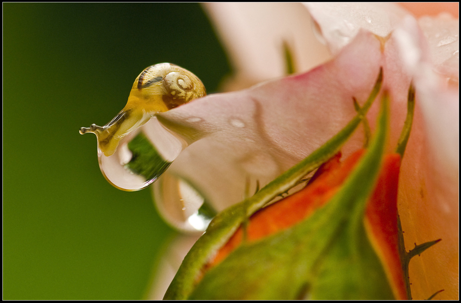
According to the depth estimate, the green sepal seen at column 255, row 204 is 4.3cm from the camera.
